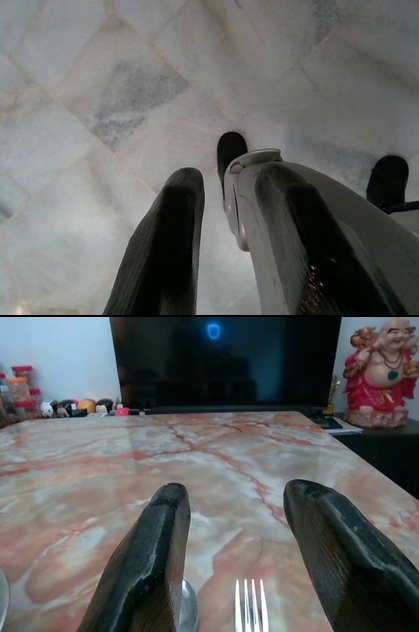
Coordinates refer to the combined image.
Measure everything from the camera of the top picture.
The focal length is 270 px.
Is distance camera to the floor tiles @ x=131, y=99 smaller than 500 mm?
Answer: no
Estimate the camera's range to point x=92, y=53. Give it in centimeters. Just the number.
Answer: 64.5
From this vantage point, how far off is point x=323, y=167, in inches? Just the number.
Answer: 24.3
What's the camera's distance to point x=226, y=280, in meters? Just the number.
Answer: 0.649
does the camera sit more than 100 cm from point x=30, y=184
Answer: no
